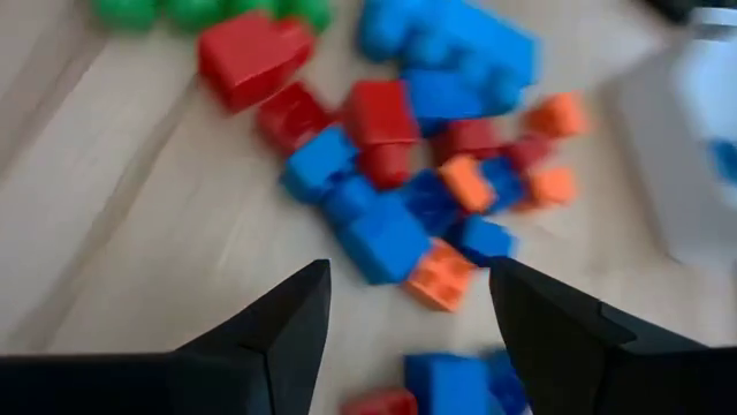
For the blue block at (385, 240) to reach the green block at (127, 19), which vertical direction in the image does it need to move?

up

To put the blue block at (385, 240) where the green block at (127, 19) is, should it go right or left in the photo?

left

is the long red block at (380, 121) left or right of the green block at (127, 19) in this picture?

right

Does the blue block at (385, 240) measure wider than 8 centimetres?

nope

